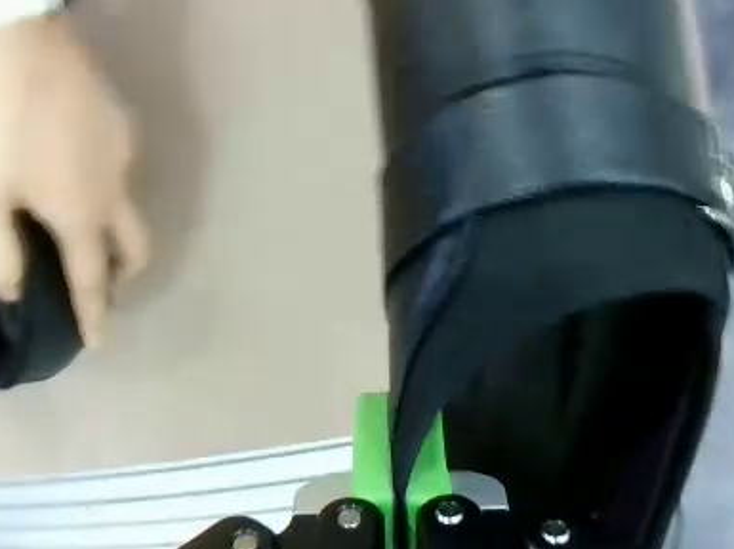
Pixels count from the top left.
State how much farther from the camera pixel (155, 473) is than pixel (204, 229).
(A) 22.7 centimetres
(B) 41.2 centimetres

A

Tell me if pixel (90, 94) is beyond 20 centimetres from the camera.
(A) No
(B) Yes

B

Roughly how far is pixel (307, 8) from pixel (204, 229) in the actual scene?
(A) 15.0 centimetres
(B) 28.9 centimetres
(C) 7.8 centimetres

A

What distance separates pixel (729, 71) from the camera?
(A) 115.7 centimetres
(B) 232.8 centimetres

A

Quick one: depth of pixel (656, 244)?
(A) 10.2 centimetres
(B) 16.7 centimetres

A

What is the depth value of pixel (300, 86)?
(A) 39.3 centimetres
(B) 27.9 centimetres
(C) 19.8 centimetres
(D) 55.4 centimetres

A

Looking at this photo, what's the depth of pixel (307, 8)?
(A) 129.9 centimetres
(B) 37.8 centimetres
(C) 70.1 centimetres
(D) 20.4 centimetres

B

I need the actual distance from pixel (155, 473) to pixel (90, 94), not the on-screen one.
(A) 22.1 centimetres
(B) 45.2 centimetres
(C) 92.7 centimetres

B

